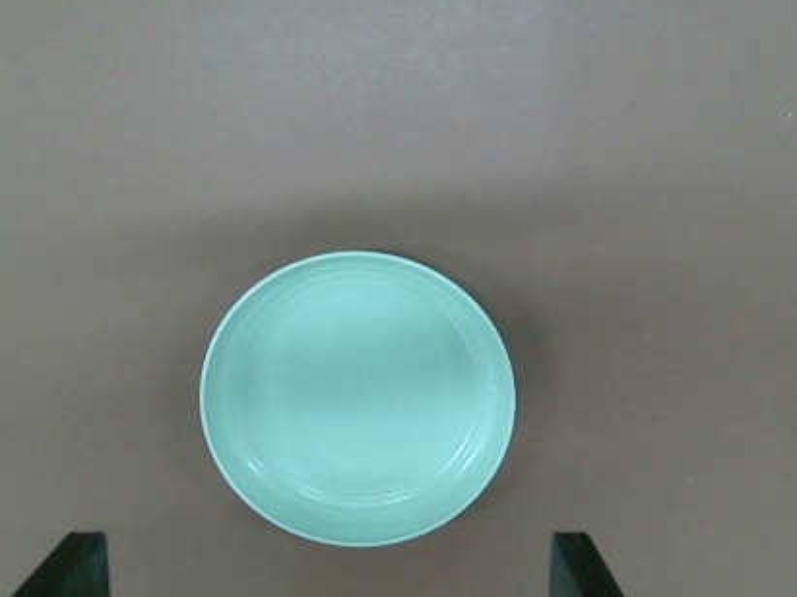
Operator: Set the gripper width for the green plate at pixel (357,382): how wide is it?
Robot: Somewhere near 19.6cm.
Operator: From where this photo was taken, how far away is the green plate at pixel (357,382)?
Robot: 48.7cm.
